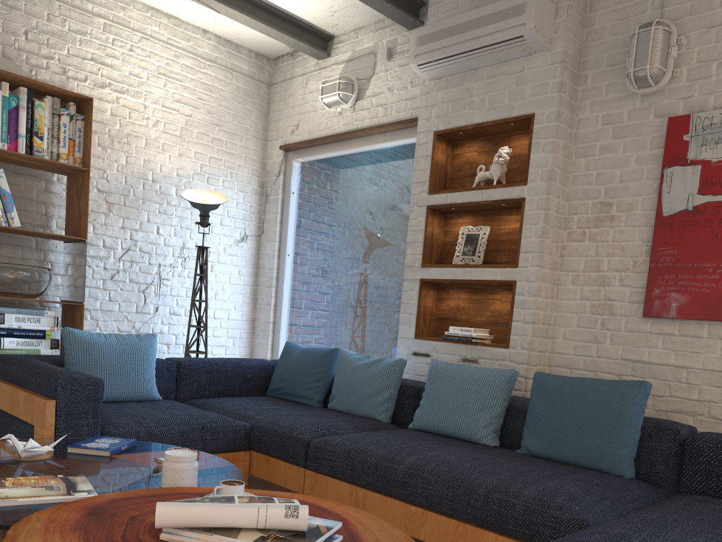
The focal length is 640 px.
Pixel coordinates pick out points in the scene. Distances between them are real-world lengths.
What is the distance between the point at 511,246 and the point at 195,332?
7.81ft

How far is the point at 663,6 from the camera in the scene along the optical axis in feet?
11.1

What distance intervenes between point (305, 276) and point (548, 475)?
3140mm

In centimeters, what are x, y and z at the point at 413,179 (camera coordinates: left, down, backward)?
(-33, -56, -416)

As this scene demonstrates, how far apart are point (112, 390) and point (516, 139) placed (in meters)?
2.66

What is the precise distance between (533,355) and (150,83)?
334 centimetres

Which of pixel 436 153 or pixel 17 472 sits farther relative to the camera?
pixel 436 153

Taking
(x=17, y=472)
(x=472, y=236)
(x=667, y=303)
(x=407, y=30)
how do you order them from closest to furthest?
(x=17, y=472) → (x=667, y=303) → (x=472, y=236) → (x=407, y=30)

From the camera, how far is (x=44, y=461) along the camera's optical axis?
81.9 inches

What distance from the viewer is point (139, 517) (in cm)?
150

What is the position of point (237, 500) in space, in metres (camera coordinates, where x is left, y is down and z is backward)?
(0.30, 0.55, -1.49)

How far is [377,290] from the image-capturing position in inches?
183

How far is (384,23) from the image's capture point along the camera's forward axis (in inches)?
187

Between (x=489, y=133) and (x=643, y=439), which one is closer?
(x=643, y=439)

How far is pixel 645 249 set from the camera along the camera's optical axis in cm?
324

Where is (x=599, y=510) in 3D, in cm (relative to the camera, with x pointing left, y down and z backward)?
(-83, 82, -212)

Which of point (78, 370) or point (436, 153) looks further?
point (436, 153)

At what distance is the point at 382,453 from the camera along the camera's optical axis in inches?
108

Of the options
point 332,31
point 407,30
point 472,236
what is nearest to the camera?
point 472,236

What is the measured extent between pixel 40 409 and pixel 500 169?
266cm

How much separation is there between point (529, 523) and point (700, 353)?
1.41m

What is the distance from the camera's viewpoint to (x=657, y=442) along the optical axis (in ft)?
8.55

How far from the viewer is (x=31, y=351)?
392 centimetres
